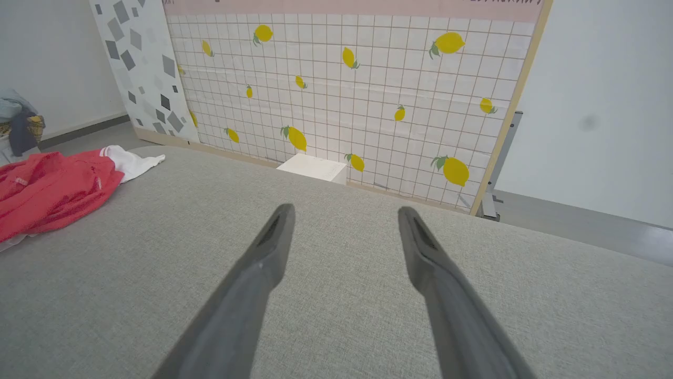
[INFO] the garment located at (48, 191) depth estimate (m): 0.320
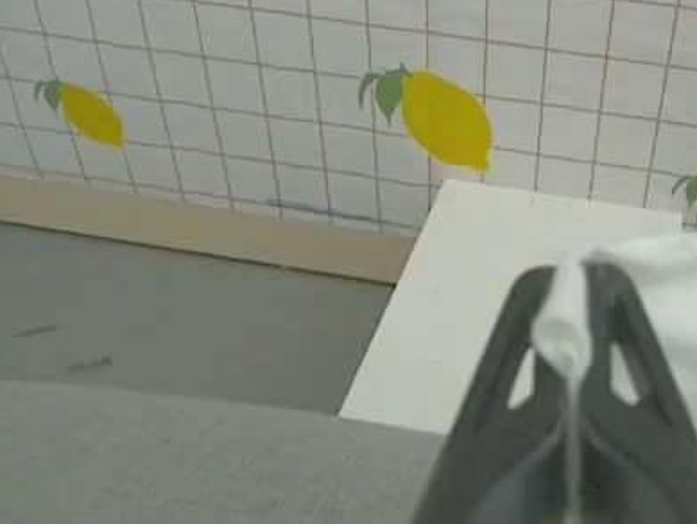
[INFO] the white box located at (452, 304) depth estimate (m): 0.677
